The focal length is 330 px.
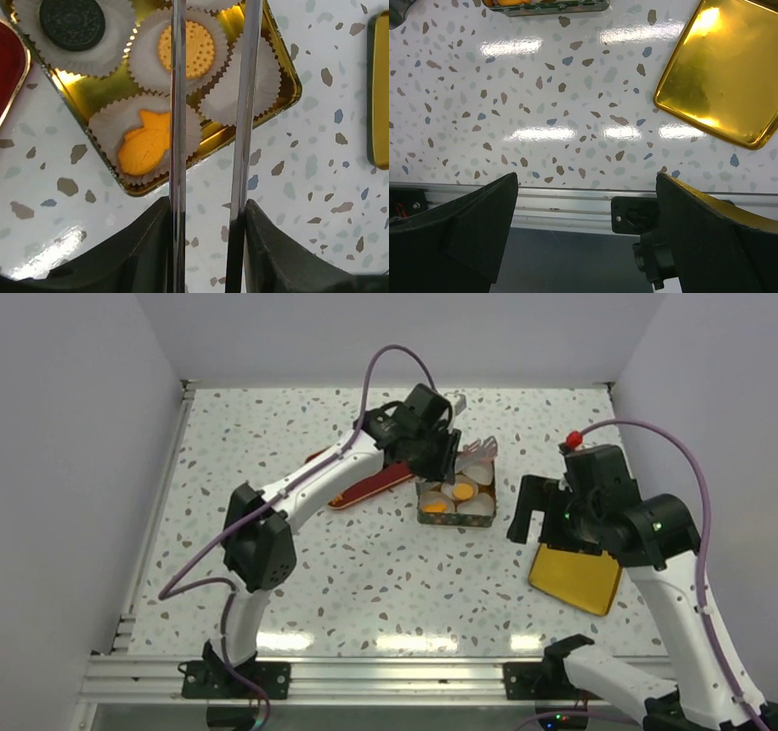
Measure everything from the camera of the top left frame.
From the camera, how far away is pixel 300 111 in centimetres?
33.7

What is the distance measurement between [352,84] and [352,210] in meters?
0.148

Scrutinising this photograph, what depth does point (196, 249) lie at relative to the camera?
1.104 ft

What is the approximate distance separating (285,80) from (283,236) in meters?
0.220

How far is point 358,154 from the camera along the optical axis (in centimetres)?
36.5

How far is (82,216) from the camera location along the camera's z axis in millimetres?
304

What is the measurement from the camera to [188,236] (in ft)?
1.088

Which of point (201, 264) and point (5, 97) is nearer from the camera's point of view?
point (5, 97)

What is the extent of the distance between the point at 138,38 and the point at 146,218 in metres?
0.190

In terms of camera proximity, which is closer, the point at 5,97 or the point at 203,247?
the point at 5,97

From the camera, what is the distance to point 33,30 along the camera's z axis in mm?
248

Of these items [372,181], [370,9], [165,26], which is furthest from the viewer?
[372,181]

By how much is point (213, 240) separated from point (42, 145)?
0.183 m

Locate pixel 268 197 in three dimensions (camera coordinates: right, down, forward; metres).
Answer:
(0.079, 0.055, 0.346)

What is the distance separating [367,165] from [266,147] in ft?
0.446

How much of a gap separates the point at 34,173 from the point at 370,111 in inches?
13.36

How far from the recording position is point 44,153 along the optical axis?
0.288 meters

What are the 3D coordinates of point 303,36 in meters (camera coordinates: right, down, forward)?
(0.110, -0.111, 0.324)

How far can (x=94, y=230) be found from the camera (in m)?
0.309

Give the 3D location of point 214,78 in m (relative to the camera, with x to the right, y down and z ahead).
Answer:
(0.018, -0.059, 0.287)

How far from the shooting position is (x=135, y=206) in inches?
12.35

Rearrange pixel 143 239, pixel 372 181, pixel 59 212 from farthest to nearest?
pixel 372 181
pixel 59 212
pixel 143 239

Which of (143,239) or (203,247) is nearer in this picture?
(143,239)
